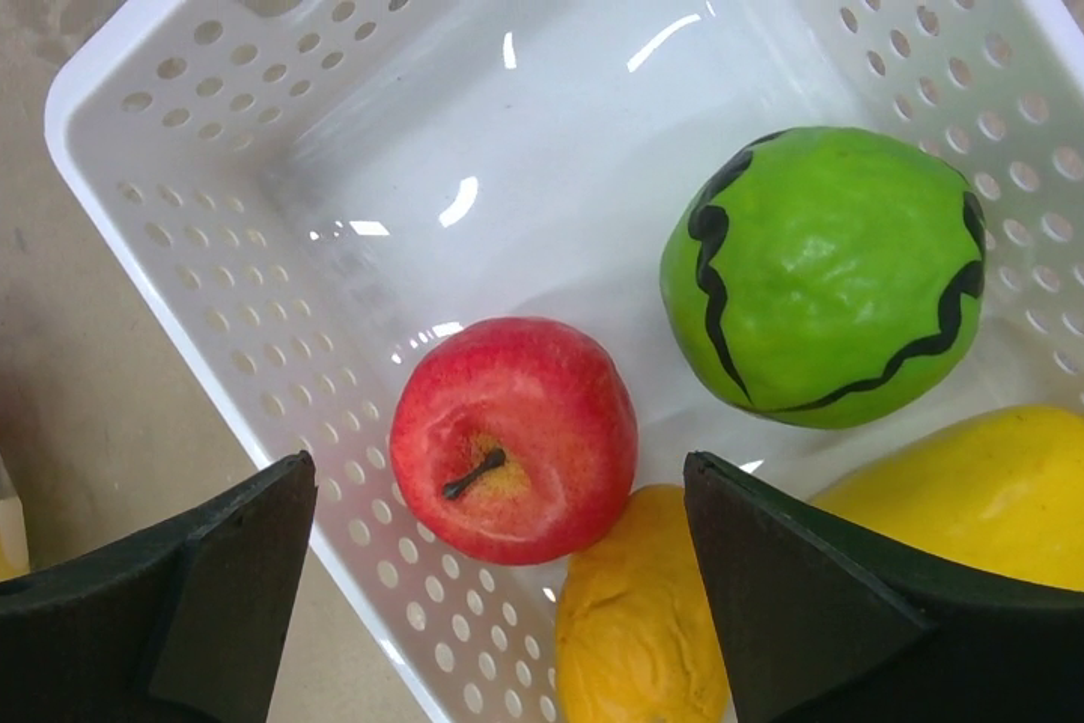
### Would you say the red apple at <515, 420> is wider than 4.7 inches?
No

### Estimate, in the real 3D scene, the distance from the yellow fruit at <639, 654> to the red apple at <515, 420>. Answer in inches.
Estimated: 3.0 inches.

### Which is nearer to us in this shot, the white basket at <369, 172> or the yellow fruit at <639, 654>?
The yellow fruit, I think.

